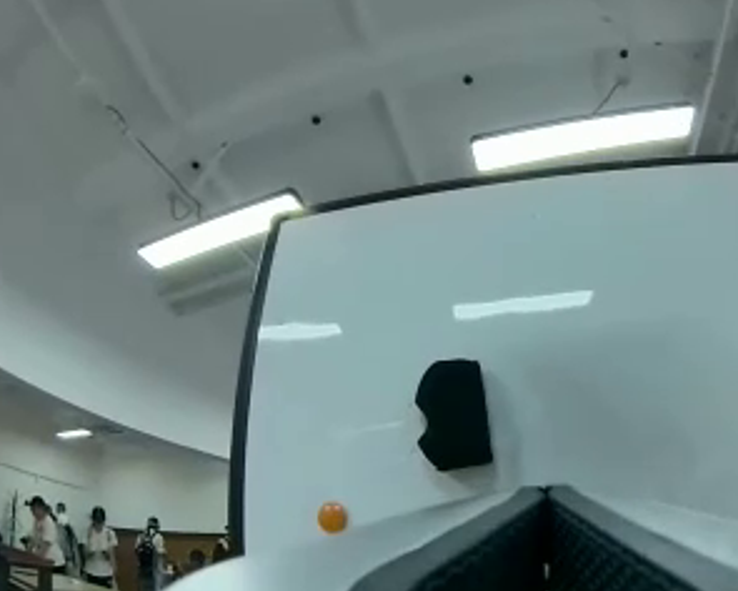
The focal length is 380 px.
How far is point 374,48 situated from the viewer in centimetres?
220.4

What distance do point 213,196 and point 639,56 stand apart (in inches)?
137.55

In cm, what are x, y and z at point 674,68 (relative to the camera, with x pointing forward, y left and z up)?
(177.1, -196.2, 165.2)

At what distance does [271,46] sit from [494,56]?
1.424 meters

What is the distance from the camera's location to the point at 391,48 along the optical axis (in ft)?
7.166

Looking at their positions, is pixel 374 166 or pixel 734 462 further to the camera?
pixel 374 166

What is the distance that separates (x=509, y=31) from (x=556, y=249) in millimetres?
2227

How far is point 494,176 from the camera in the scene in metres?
0.556

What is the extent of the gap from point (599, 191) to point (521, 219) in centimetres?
13.5

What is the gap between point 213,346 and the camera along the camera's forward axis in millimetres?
4150

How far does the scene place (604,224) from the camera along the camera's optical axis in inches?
17.35

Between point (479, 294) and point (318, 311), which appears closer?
point (479, 294)

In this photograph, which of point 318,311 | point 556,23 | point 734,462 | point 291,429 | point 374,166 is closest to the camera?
point 734,462

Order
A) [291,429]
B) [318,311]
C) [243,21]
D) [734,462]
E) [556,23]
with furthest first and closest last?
[243,21], [556,23], [318,311], [291,429], [734,462]

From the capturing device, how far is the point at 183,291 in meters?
4.128

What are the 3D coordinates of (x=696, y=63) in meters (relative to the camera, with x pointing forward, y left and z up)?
(1.672, -2.106, 1.696)

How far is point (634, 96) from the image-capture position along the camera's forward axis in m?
2.031

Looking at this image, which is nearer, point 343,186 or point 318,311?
point 318,311

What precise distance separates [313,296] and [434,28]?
2236 mm

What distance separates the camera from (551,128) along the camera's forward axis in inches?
62.54

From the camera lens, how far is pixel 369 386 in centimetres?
43.5

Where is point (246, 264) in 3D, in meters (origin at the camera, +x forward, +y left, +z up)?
(3.808, 1.173, 0.289)

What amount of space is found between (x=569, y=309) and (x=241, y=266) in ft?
12.226
